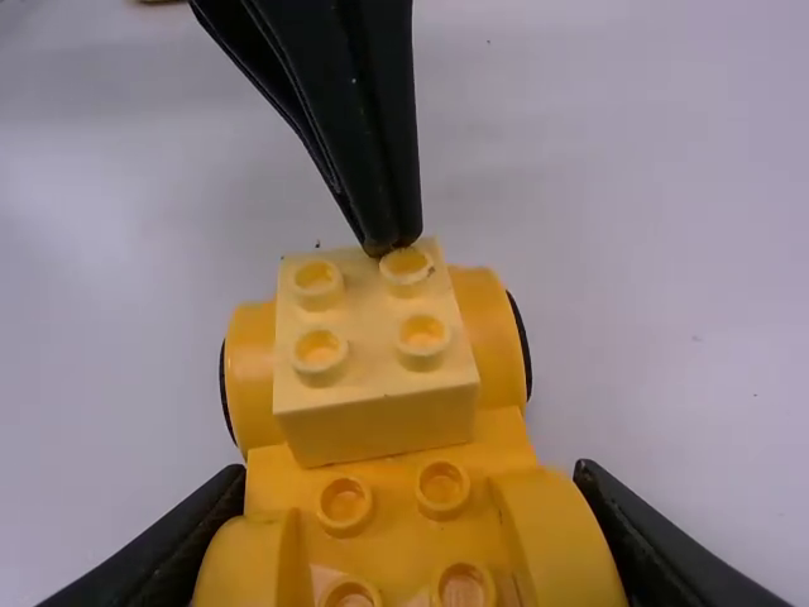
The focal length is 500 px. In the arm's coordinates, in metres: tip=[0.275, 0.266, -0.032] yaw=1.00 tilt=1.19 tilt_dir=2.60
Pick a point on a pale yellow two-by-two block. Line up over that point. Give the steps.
Pale yellow two-by-two block: at (367, 424)
Going straight down, the gripper lands at: (409, 491)
Gap right in the picture ≈ -0.005 m
Gap up in the picture ≈ 0.003 m
Picture right, in the arm's axes = (cos(yaw), sin(yaw)) = (cos(1.00), sin(1.00)) = (0.540, 0.841)
Picture up, in the arm's axes = (-sin(yaw), cos(yaw)) = (-0.841, 0.540)
Move = gap right × picture right + gap up × picture up = -0.005 × (0.540, 0.841) + 0.003 × (-0.841, 0.540) = (-0.005, -0.003) m
Goal = tip + move = (0.275, 0.266) + (-0.005, -0.003) = (0.270, 0.263) m
Distance to move = √((-0.005)² + (-0.003)²) = 0.006 m
Lined up to begin with (within 0.02 m)? 0.006 < 0.02, so yes
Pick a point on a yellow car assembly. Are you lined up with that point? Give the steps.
Yellow car assembly: at (506, 436)
Going straight down, the gripper lands at: (409, 491)
Gap right in the picture ≈ 0.019 m
Gap up in the picture ≈ 0.005 m
Picture right, in the arm's axes = (cos(yaw), sin(yaw)) = (cos(1.00), sin(1.00)) = (0.540, 0.841)
Picture up, in the arm's axes = (-sin(yaw), cos(yaw)) = (-0.841, 0.540)
Move = gap right × picture right + gap up × picture up = 0.019 × (0.540, 0.841) + 0.005 × (-0.841, 0.540) = (0.006, 0.019) m
Goal = tip + move = (0.275, 0.266) + (0.006, 0.019) = (0.281, 0.285) m
Distance to move = √(0.006² + 0.019²) = 0.01992 m
Lined up (within 0.02 m)? 0.01992 < 0.02, so yes
